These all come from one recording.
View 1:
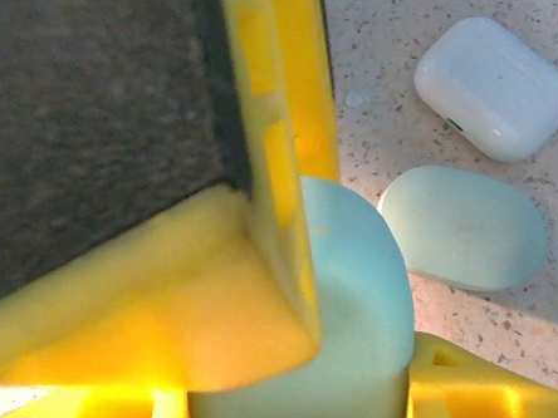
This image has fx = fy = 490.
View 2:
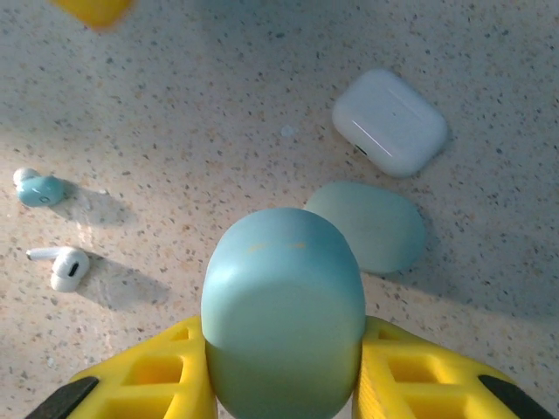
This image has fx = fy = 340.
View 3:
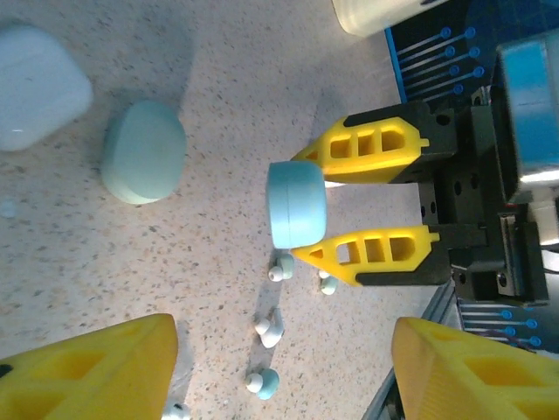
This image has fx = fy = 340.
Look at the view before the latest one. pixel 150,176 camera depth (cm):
19.2
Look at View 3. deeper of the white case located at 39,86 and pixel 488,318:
pixel 488,318
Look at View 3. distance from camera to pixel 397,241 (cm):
15.6
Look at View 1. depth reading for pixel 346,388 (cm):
7.3
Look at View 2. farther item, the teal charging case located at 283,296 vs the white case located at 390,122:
white case
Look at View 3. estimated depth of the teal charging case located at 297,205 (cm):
14.3
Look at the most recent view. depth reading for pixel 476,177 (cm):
14.6
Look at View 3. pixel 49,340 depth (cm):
15.8
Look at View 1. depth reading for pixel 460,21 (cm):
19.8
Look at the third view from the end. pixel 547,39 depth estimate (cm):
21.2
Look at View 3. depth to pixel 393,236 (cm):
15.2
